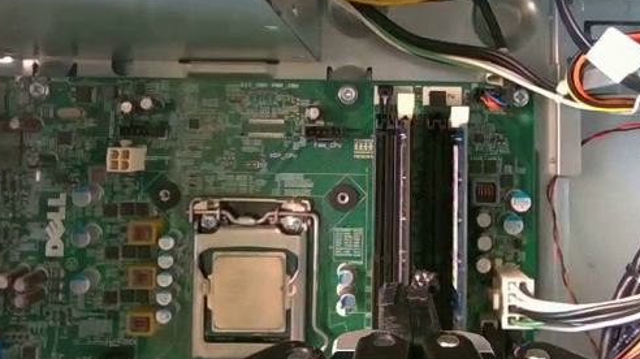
Query: How broad is the square metal processor seen at <247, 293> (centimeters)? Answer in a sentence.
Result: I'd say 3.1cm.
